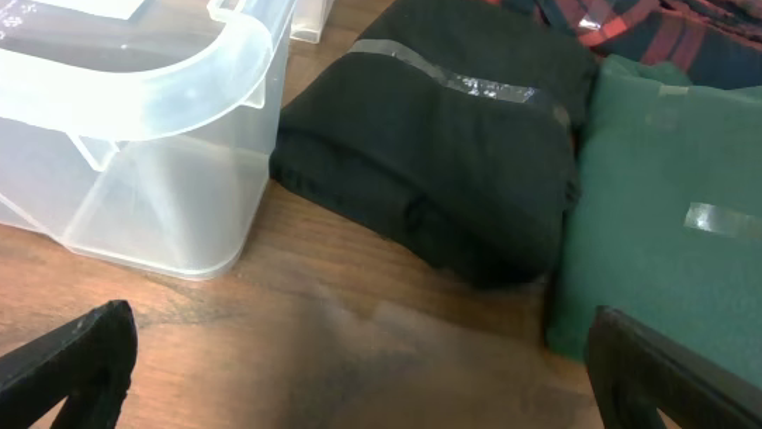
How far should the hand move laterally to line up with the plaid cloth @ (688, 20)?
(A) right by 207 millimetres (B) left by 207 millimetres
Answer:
(A)
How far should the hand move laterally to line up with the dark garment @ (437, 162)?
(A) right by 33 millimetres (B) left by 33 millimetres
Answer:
(A)
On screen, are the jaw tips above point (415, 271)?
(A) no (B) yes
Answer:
(A)
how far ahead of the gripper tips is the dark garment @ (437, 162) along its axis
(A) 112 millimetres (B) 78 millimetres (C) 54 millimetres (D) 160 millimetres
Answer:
(A)
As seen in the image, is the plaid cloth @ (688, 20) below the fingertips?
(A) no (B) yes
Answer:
(A)
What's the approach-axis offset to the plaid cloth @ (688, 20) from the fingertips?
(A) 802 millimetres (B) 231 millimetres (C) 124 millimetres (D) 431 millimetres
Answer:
(B)
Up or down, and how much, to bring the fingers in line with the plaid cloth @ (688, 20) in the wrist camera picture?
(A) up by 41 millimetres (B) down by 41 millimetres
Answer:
(A)
